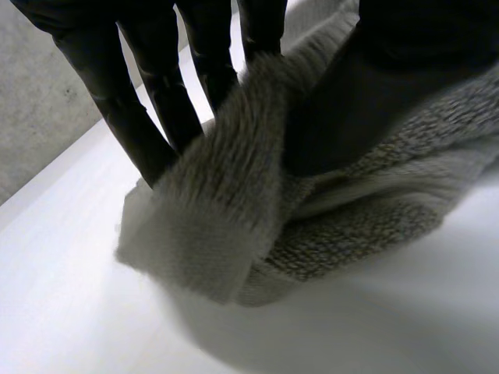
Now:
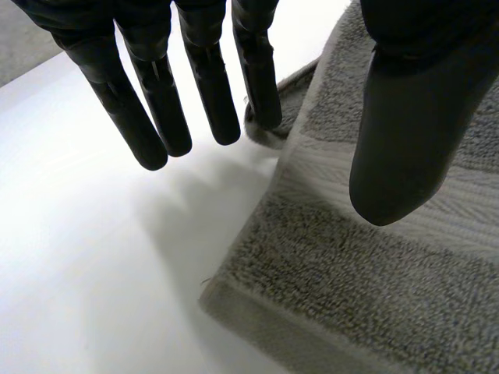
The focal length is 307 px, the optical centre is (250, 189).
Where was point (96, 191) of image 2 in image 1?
out of view
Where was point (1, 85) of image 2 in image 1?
out of view
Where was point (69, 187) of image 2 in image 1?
out of view
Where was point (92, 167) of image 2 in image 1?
out of view
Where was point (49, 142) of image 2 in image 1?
out of view
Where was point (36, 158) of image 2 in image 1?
out of view
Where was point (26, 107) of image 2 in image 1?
out of view
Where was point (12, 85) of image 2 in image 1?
out of view
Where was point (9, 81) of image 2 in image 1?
out of view
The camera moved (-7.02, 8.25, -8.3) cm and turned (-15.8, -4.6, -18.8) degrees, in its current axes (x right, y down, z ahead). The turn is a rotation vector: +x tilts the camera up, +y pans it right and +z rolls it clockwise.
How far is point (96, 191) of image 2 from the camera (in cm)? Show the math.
Match in image 1: out of view, so can't triangulate
Depth ~ 24.9 cm
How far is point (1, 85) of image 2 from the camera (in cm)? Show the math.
Match in image 1: out of view, so can't triangulate
Depth ~ 54.9 cm
